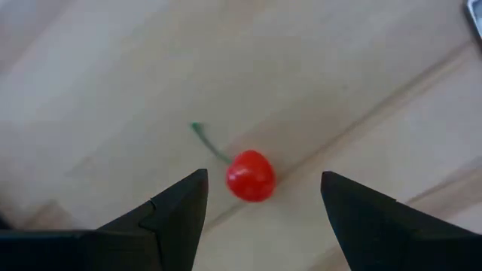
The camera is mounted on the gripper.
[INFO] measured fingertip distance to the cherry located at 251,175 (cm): 0.9
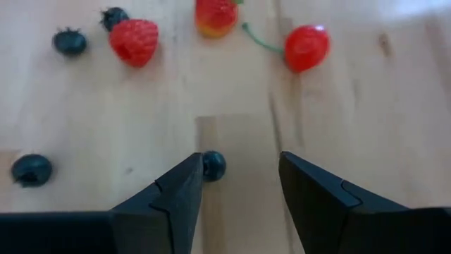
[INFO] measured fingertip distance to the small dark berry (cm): 1.7
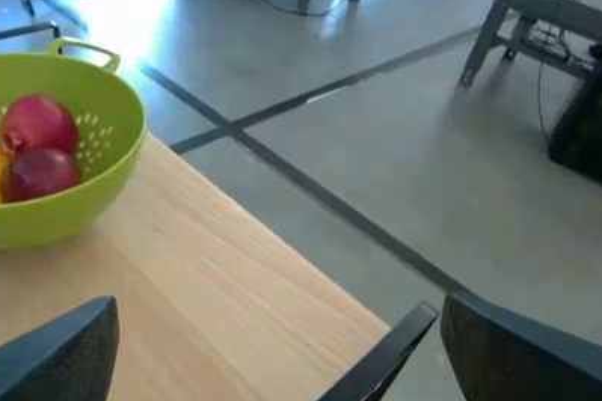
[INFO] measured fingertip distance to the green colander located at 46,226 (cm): 17.7
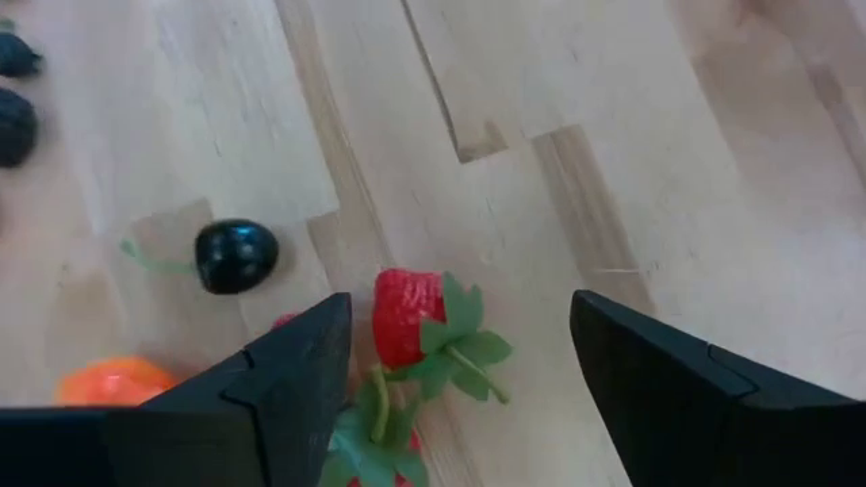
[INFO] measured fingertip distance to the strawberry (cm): 2.5
